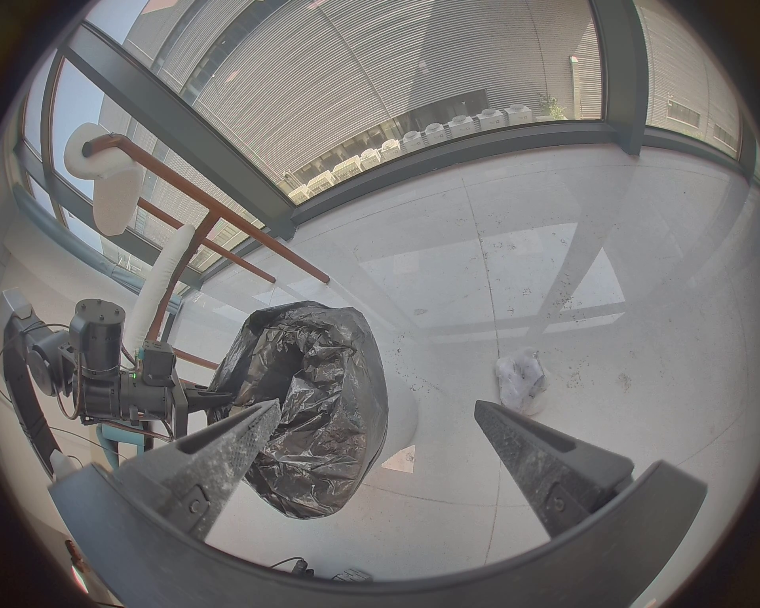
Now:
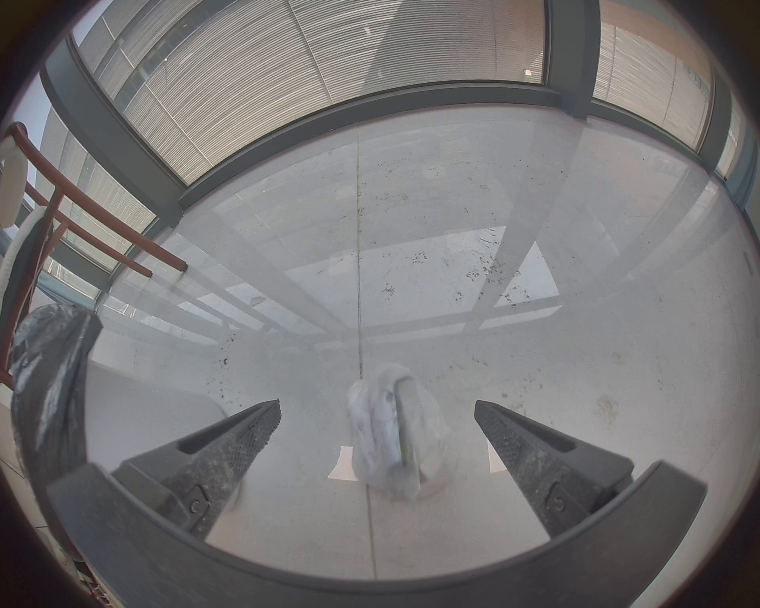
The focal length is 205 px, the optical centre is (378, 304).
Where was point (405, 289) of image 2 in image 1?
[519, 310]
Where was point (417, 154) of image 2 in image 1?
[516, 208]
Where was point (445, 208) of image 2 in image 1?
[540, 257]
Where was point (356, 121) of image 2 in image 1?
[456, 162]
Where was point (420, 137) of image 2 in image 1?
[515, 188]
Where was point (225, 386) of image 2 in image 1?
[399, 365]
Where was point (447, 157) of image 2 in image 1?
[537, 212]
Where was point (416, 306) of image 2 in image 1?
[526, 320]
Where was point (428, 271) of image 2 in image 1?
[531, 300]
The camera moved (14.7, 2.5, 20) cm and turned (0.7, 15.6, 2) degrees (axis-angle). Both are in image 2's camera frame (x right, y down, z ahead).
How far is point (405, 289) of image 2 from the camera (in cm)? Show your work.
Match in image 1: (519, 310)
Lens distortion: too large to triangulate
Estimated depth ~ 23.0 cm
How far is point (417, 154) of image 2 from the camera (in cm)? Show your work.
Match in image 1: (516, 208)
Lens distortion: too large to triangulate
Estimated depth ~ 33.6 cm
